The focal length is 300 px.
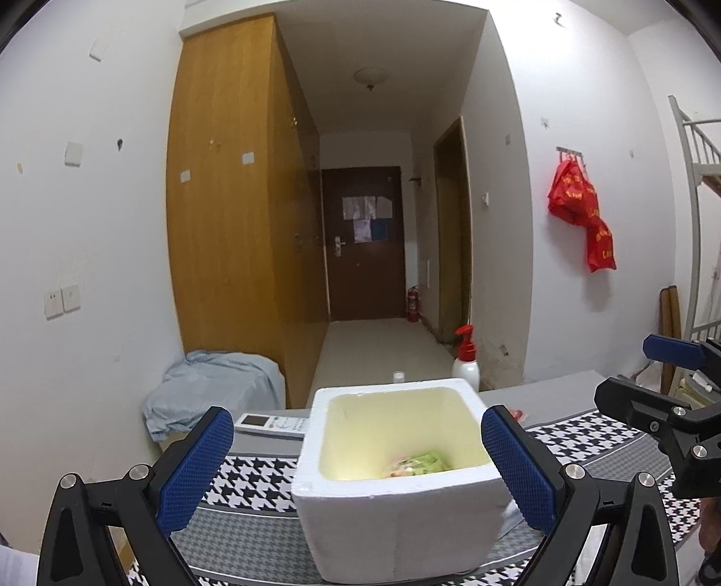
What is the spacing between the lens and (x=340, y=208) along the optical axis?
12.451ft

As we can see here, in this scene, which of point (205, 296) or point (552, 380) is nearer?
point (552, 380)

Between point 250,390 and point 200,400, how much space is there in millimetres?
224

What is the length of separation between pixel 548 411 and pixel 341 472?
0.43m

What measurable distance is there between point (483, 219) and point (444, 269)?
3.373 ft

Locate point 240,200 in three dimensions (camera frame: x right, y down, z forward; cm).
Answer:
(-57.1, -45.5, 131.1)

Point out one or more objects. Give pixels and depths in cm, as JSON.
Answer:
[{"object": "green-and-orange soft packet", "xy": [418, 466], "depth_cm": 31.4}, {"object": "white pump bottle", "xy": [466, 366], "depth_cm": 41.1}, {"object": "houndstooth cloth", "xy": [258, 478], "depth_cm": 36.8}, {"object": "remote control", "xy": [272, 424], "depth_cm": 48.9}, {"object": "white foam box", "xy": [398, 497], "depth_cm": 16.7}]

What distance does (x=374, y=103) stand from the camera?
272.6 cm

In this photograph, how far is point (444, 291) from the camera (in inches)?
112.98

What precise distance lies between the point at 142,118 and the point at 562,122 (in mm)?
2145

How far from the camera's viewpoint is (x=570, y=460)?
0.33 metres

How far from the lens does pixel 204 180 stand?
1.28 m

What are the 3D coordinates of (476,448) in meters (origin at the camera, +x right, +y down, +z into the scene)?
(0.110, 0.144, 0.237)

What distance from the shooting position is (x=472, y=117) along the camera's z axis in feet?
5.72

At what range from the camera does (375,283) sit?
13.007 feet

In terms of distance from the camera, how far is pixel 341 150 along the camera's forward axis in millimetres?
3671

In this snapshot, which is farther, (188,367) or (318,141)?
(318,141)
